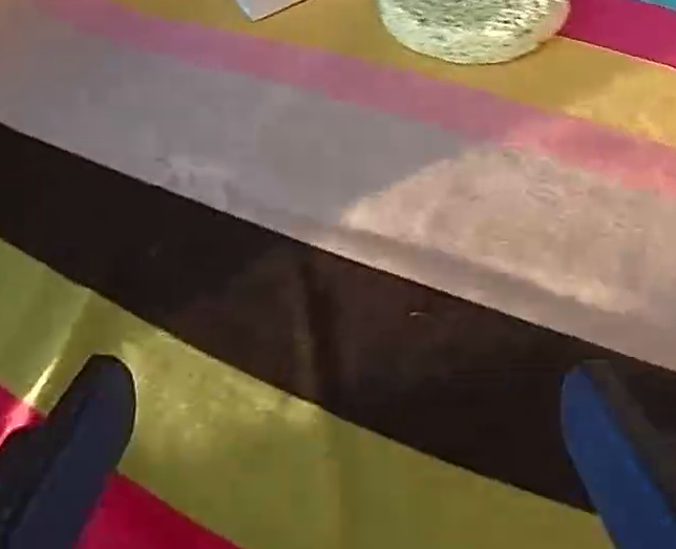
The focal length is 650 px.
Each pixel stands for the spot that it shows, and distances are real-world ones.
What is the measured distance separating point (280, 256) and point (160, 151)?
0.210 ft

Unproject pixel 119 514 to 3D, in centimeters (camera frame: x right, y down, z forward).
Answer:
(-5.6, 6.3, 15.2)

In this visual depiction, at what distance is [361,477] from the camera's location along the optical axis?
0.497 ft

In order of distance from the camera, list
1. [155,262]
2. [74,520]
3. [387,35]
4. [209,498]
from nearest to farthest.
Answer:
[74,520], [209,498], [155,262], [387,35]

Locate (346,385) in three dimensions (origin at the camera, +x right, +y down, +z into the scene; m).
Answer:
(0.002, 0.029, 0.164)

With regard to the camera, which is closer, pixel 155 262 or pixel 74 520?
pixel 74 520

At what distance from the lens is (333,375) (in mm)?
166

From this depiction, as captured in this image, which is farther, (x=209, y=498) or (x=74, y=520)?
(x=209, y=498)

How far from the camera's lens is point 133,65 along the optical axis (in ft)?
0.791

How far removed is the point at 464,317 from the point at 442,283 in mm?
12

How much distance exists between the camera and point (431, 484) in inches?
5.85

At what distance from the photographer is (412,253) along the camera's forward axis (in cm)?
18.3

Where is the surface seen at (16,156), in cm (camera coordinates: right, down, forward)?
(-12.2, -4.2, 22.0)

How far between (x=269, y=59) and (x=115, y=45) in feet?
0.237

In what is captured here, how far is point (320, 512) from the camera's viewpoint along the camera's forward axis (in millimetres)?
148

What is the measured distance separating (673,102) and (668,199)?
0.153 ft

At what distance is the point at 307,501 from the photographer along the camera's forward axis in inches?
5.90

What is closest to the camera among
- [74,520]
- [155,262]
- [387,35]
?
[74,520]

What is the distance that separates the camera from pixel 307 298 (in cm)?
17.9

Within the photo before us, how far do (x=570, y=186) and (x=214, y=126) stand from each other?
0.121 m

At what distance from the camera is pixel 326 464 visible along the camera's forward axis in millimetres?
154

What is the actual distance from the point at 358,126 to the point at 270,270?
6.1 cm
